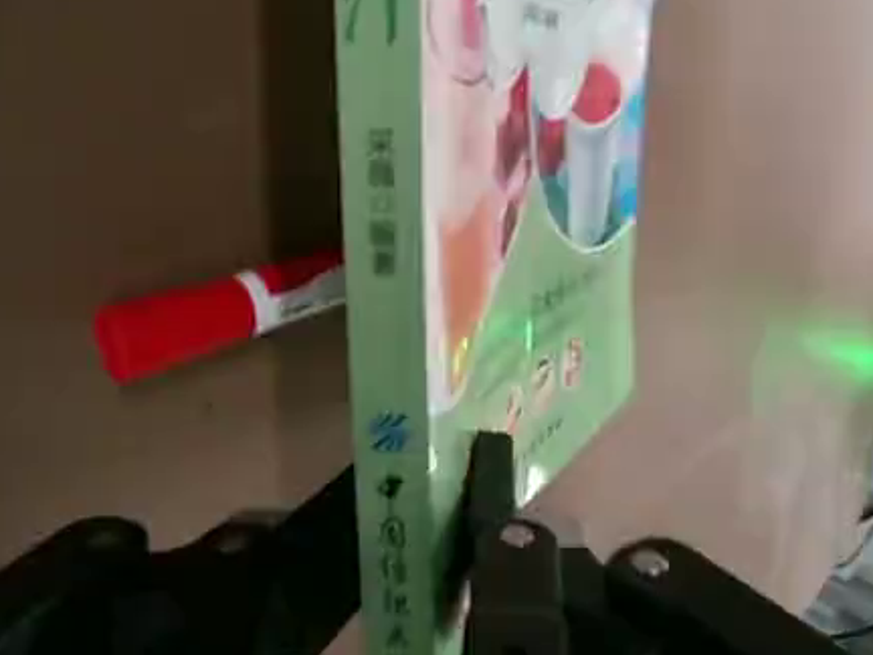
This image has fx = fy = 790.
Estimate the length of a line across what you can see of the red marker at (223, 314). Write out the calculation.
Physical size ≈ 1.6 cm
Edges: (215, 280), (231, 344)
Size in pixels = √((231 − 215)² + (344 − 280)²) = 66 px
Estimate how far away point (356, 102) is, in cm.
10.6
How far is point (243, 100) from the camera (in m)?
0.177
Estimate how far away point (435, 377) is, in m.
0.117
